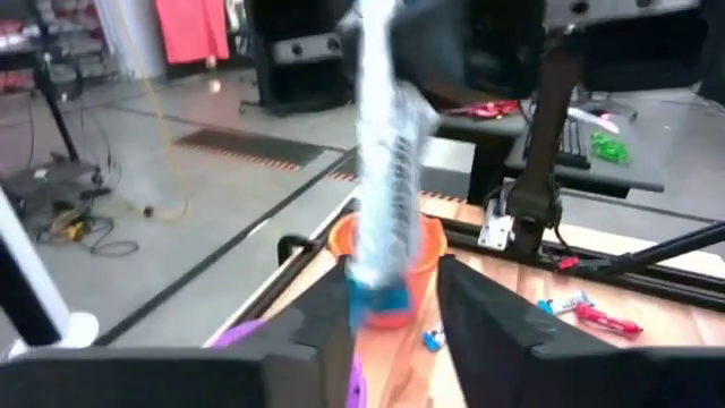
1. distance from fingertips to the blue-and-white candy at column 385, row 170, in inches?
1.2 in
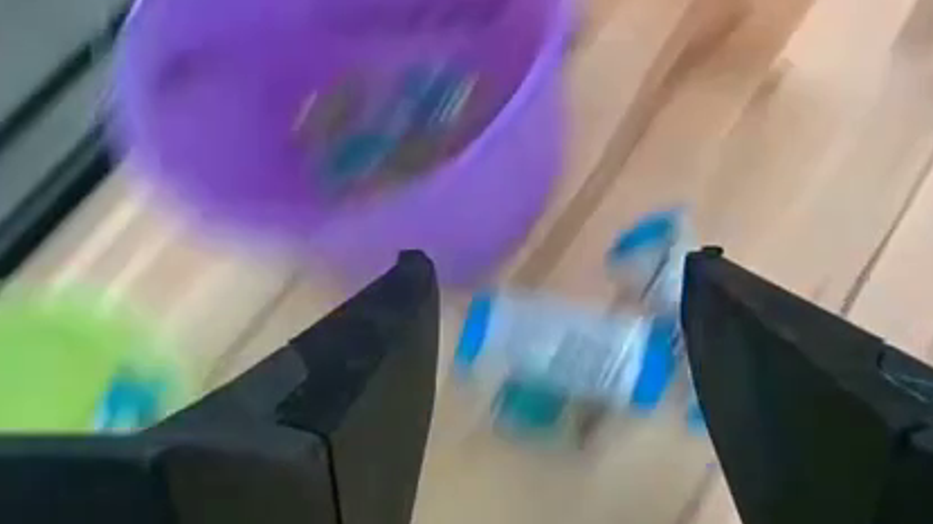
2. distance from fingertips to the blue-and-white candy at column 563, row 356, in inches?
8.7 in
